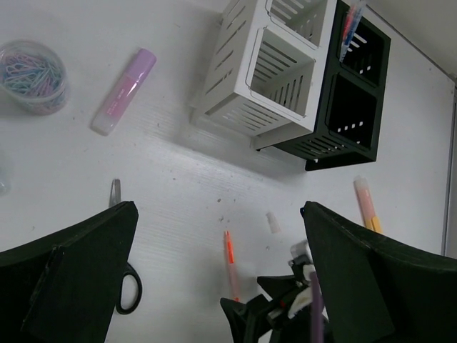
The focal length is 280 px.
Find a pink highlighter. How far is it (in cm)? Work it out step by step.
Pixel: (123, 92)
Edges: (97, 132), (149, 50)
Span in the image = sqrt((149 - 97)**2 + (132 - 50)**2) = 97 px
Actual span ~ 12.1 cm
Distance from the camera = focal length * actual span / span in the image = 280 * 12.1 / 97 = 34.9 cm
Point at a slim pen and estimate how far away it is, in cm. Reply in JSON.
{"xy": [350, 29], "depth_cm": 36.9}
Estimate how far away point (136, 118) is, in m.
0.355
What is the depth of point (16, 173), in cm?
29.4
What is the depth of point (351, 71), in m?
0.348
